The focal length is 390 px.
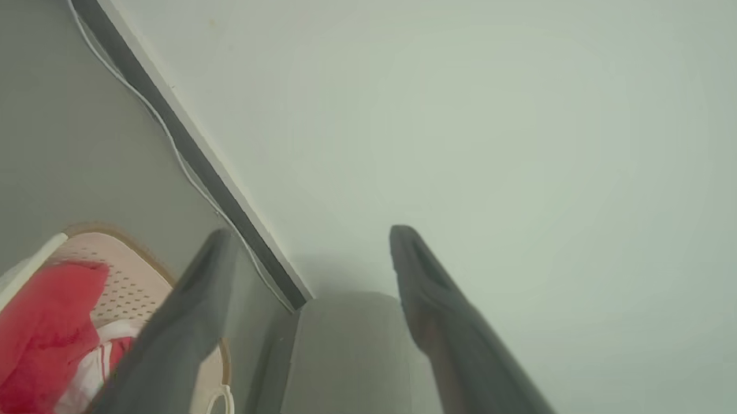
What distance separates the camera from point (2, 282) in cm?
28.4

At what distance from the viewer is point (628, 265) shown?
843mm

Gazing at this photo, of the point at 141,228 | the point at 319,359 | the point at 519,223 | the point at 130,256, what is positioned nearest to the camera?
the point at 130,256

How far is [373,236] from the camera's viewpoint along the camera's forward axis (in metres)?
0.86

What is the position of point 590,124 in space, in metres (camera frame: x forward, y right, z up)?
(0.678, 0.366, 0.137)

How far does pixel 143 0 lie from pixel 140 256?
0.45 m

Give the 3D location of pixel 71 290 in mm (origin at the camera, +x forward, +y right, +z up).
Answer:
(377, -315, -90)

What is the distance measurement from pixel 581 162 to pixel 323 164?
1.512 ft

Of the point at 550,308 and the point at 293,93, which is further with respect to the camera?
the point at 550,308

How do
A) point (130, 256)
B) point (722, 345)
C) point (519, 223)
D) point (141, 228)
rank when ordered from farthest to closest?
point (722, 345)
point (519, 223)
point (141, 228)
point (130, 256)

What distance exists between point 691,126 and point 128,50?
3.157ft

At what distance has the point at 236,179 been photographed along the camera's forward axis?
31.52 inches

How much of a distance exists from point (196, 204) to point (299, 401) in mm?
415

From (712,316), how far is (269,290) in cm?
96.1

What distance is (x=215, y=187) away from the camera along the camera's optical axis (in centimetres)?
80.3

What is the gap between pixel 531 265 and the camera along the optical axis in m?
0.87

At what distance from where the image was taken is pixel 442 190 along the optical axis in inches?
30.46

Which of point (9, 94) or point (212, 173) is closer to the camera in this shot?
point (9, 94)

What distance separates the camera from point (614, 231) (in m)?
0.80

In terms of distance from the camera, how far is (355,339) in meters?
0.71

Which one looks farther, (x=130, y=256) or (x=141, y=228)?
(x=141, y=228)

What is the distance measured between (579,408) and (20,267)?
136.3 centimetres

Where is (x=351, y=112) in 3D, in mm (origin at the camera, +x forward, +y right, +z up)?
(685, -31, 169)
